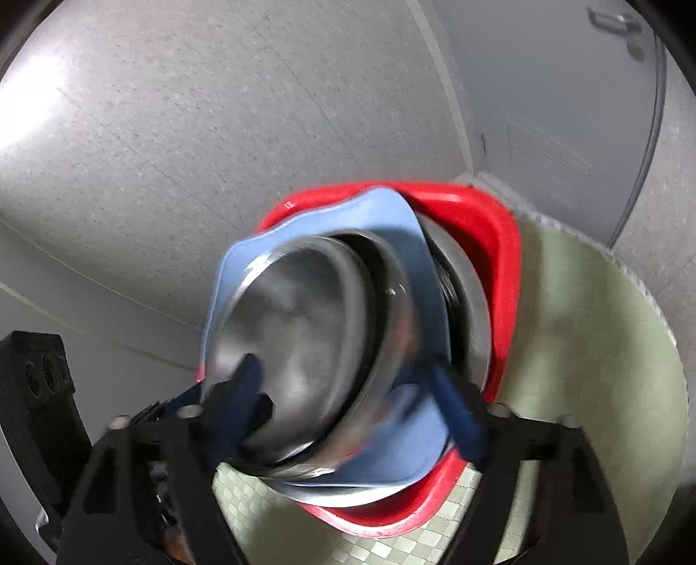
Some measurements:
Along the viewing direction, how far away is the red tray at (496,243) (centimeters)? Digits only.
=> 15.0
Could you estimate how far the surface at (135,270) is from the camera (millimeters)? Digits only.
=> 912
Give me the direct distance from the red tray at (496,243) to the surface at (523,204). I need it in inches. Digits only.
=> 49.6
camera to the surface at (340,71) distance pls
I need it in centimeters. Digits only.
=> 66.2
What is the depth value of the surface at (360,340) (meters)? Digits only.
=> 0.109
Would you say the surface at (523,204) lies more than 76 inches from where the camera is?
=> No.
